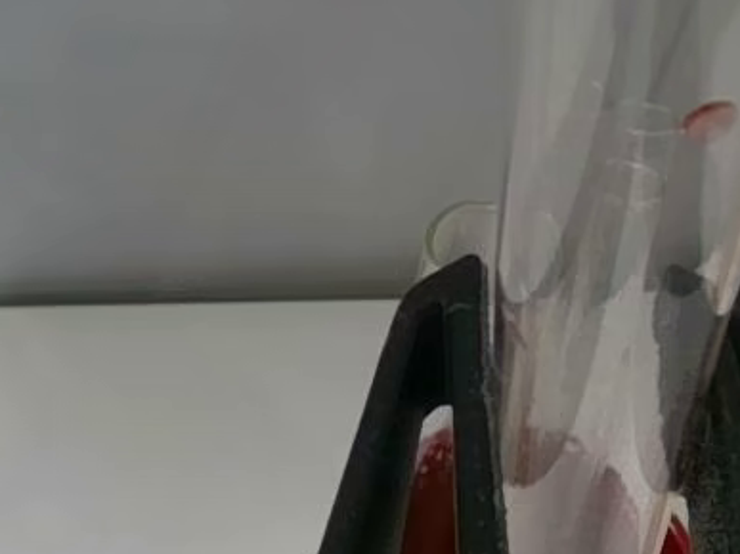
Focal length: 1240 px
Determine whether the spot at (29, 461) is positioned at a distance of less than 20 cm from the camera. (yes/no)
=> No.
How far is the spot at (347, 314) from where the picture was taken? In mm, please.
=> Approximately 394 mm.
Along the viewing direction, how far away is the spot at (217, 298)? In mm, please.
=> Approximately 397 mm.
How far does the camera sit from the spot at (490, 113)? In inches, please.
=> Approximately 13.7 in.
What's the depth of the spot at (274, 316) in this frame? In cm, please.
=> Approximately 38.9 cm.
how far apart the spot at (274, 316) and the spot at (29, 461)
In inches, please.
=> Approximately 3.4 in.
